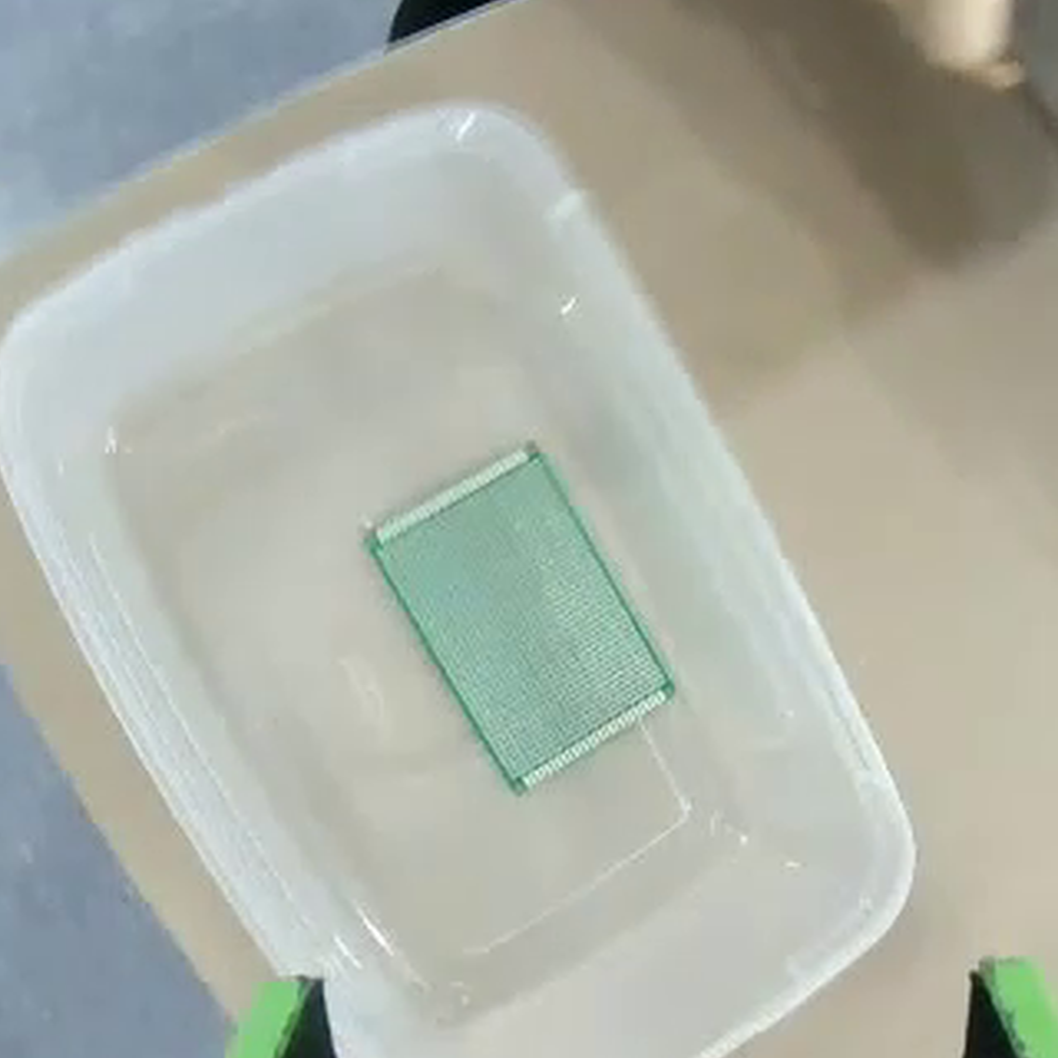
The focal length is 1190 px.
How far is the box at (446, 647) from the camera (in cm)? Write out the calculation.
Real size ≈ 21.2 cm
Edge pixels: (166, 799), (744, 486)
Size in pixels = sqrt((744 - 166)^2 + (799 - 486)^2) = 657 px
Depth = focal length * real size / size in pixels = 1190 * 21.2 / 657 = 38.4 cm
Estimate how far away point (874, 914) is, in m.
0.409
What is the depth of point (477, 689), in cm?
46.7
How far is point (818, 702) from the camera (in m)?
0.410
